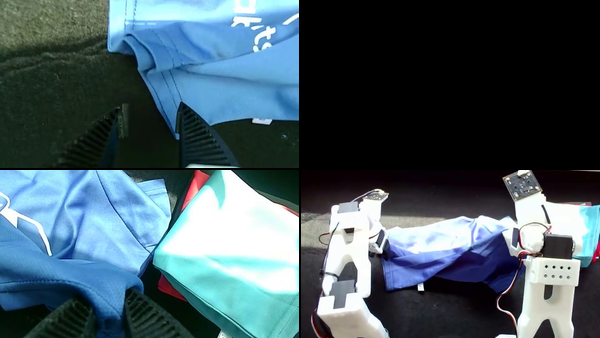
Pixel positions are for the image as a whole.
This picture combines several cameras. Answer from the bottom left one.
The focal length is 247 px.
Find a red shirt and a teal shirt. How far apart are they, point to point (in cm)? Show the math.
Red shirt: pixel (195, 187), depth ≈ 27.8 cm
Teal shirt: pixel (233, 261), depth ≈ 24.4 cm
Offset in the image plane ≈ 8.6 cm
Depth offset = 27.8 − 24.4 = 3.4 cm
Total distance = √(offset in the image plane² + depth offset²) = √(8.6² + 3.4²) = 9.2 cm
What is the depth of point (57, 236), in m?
0.271
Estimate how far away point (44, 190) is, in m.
0.275
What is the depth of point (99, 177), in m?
0.282
